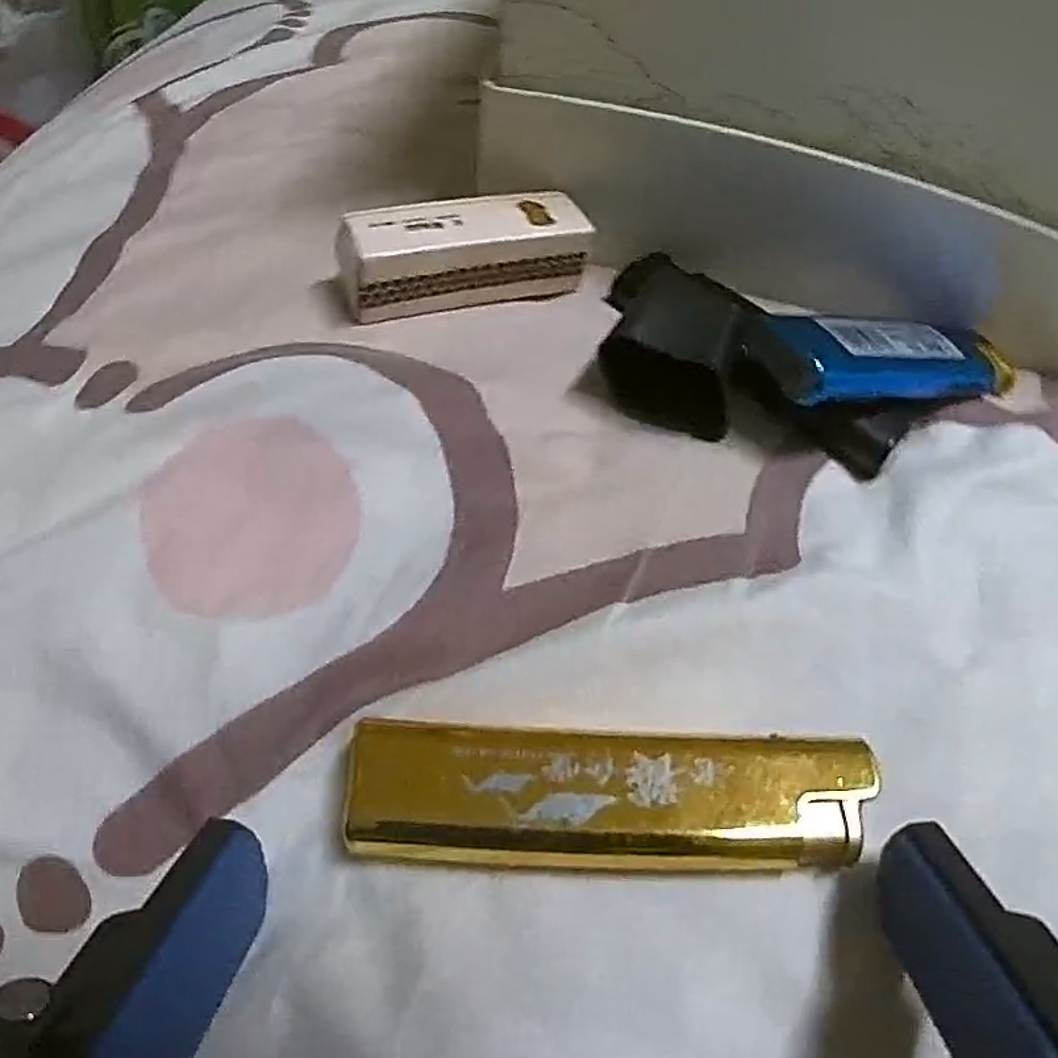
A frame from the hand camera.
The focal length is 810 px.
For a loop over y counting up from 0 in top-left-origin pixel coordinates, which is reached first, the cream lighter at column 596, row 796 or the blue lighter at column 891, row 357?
the blue lighter
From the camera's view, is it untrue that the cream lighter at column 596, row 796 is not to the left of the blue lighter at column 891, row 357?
yes
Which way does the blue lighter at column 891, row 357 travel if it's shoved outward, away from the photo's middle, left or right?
right
